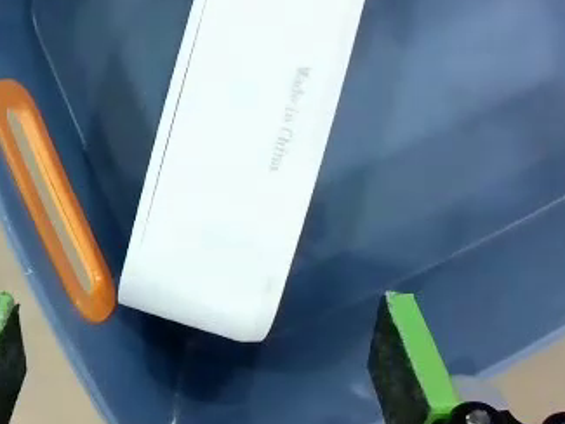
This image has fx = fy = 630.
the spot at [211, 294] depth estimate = 7.0 inches.
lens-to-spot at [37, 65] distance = 8.6 inches.
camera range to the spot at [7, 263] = 9.9 inches.
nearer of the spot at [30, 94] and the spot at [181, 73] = The spot at [181, 73].
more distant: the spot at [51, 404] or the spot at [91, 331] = The spot at [51, 404].
